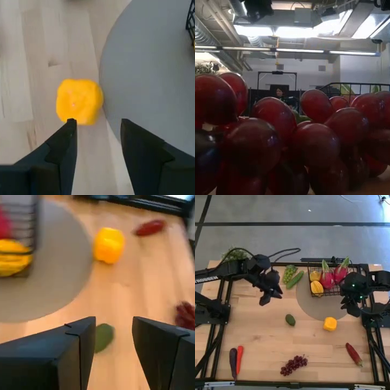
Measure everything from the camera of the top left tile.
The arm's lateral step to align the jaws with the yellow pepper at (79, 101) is 11 millimetres to the left.
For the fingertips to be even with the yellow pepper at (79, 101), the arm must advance 115 millimetres.
